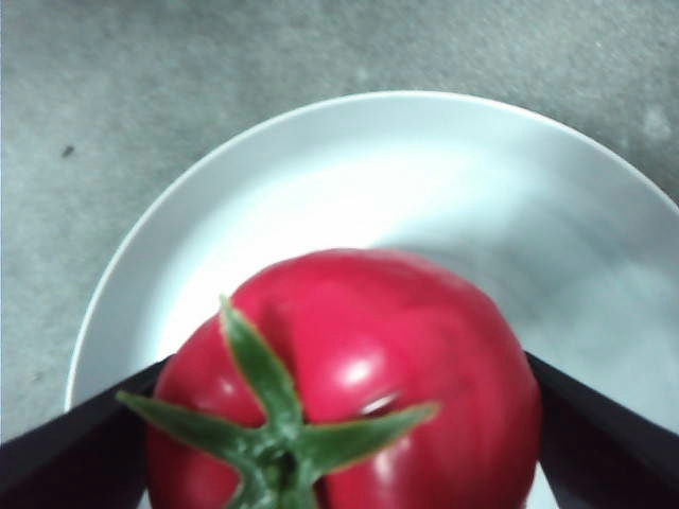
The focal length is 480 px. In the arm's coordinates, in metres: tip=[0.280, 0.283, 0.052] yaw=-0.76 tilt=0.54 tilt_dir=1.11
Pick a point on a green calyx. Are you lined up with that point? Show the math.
Green calyx: at (278, 429)
Going straight down, the gripper lands at: (351, 367)
Offset right in the picture ≈ -0.003 m
Offset up in the picture ≈ -0.004 m
Picture right, in the arm's axes = (cos(yaw), sin(yaw)) = (cos(-0.76), sin(-0.76)) = (0.725, -0.689)
Picture up, in the arm's axes = (-sin(yaw), cos(yaw)) = (0.689, 0.725)
Move = offset right · picture right + offset up · picture up = -0.003 · (0.725, -0.689) + (-0.004) · (0.689, 0.725) = (-0.005, -0.001) m
Target = tip + move = (0.280, 0.283) + (-0.005, -0.001) = (0.275, 0.282) m
Length of the move = √((-0.005)² + (-0.001)²) = 0.005 m
Lined up (within 0.02 m)? 0.005 < 0.02, so yes
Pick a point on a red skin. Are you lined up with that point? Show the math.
Red skin: at (361, 371)
Going straight down, the gripper lands at: (351, 367)
Offset right in the picture ≈ 0.009 m
Offset up in the picture ≈ 0.005 m
Picture right, in the arm's axes = (cos(yaw), sin(yaw)) = (cos(-0.76), sin(-0.76)) = (0.725, -0.689)
Picture up, in the arm's axes = (-sin(yaw), cos(yaw)) = (0.689, 0.725)
Move = offset right · picture right + offset up · picture up = 0.009 · (0.725, -0.689) + 0.005 · (0.689, 0.725) = (0.010, -0.003) m
Target = tip + move = (0.280, 0.283) + (0.010, -0.003) = (0.290, 0.280) m
Length of the move = √(0.010² + (-0.003)²) = 0.010 m
Lined up (within 0.02 m)? 0.010 < 0.02, so yes
